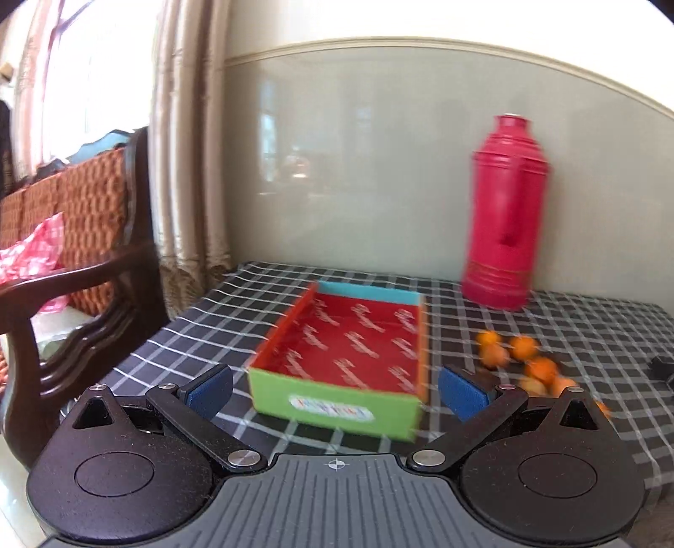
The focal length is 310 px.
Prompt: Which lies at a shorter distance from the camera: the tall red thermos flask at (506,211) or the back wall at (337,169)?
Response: the tall red thermos flask

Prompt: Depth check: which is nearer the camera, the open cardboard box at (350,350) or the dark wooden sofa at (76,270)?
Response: It's the open cardboard box.

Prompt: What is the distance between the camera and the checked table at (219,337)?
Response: Roughly 43.4 cm.

